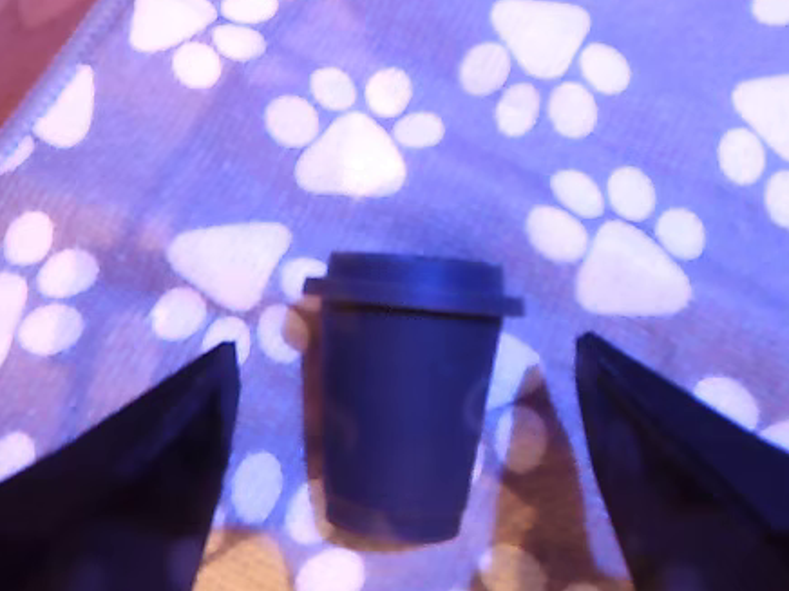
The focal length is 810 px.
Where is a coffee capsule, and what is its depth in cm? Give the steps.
Location: (400, 393)
Edge pixels: (396, 546), (412, 255)
Size in the image = sqrt((412 - 396)^2 + (546 - 255)^2) = 291 px
Physical size ≈ 4.3 cm
Depth = focal length * physical size / size in the image = 810 * 4.3 / 291 = 12.0 cm
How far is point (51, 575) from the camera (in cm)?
7.3
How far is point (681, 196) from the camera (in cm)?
15.5
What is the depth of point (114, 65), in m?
0.171
